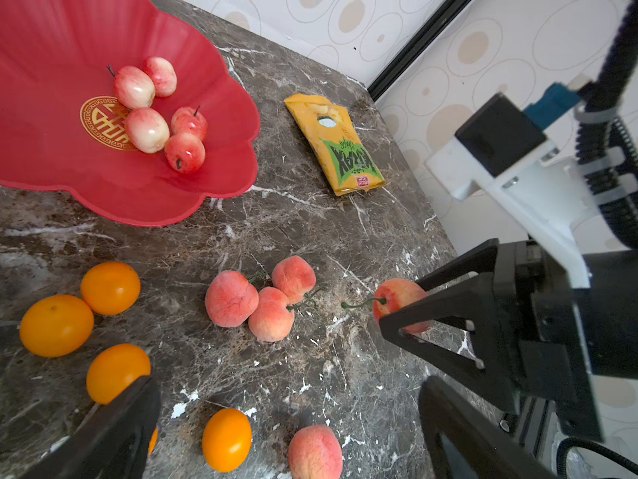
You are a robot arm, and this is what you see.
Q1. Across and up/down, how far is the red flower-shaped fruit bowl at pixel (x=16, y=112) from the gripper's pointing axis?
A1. Left by 21 centimeters / up by 8 centimeters.

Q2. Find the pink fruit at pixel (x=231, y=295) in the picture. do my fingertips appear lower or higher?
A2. Lower.

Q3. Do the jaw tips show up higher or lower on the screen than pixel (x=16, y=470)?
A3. Higher.

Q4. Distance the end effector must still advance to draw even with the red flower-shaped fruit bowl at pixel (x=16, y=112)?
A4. 16 centimeters.

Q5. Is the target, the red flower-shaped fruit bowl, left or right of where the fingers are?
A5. Left.

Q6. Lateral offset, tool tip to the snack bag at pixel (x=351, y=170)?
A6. Right by 11 centimeters.

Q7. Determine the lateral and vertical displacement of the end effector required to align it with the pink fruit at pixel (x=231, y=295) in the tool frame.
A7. Left by 4 centimeters / down by 4 centimeters.

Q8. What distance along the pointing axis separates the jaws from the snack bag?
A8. 38 centimeters.

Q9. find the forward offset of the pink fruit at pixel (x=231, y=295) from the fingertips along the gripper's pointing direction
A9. 10 centimeters.

